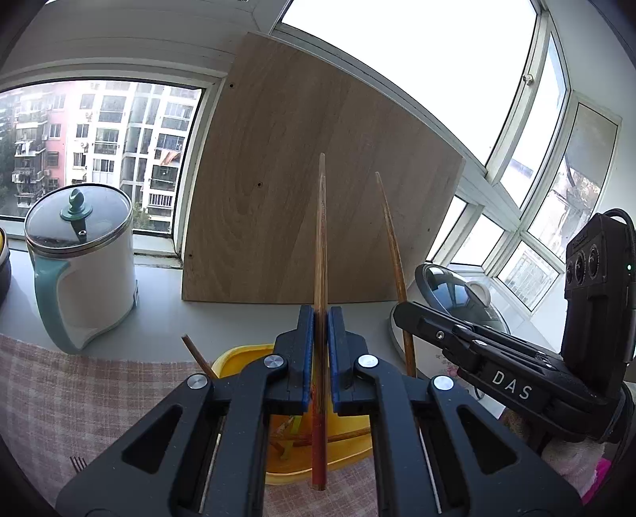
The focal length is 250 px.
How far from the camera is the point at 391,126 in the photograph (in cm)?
36.3

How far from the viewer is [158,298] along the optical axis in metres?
0.330

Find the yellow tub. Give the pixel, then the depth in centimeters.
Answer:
(238, 358), 18.1 centimeters

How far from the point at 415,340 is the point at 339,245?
221 millimetres

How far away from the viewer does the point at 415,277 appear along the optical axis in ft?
1.439

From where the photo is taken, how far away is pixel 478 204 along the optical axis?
75.9 centimetres

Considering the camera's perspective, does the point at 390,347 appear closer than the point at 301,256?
No

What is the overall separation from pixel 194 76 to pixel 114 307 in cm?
33.3

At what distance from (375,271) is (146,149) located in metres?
0.514

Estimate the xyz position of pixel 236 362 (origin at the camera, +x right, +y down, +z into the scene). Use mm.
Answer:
(-67, 86, 180)

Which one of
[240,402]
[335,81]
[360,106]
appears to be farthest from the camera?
[360,106]

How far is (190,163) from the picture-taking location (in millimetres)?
326

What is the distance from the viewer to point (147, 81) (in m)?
0.232

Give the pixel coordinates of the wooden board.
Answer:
(310, 199)

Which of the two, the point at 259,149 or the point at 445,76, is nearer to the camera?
the point at 259,149

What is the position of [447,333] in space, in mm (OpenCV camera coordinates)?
(73, 43, 120)

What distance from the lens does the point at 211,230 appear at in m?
0.322

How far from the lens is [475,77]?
46.6 cm

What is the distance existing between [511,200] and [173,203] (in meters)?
1.278
